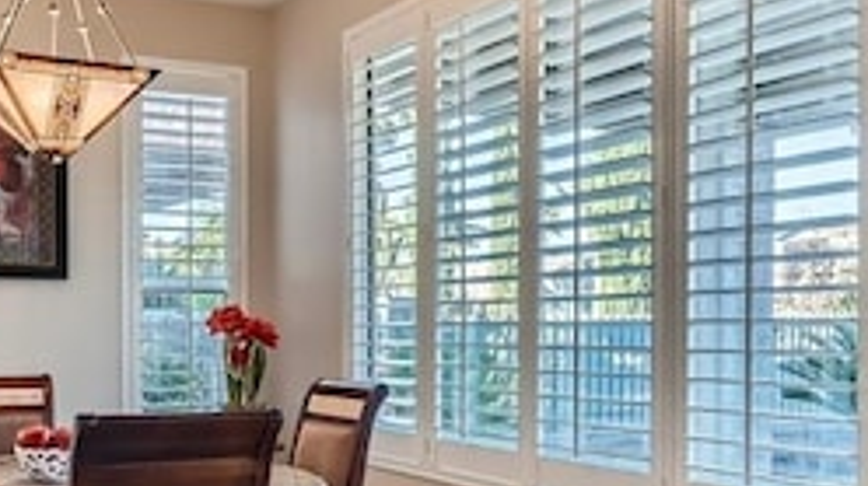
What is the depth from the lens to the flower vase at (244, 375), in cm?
446.9
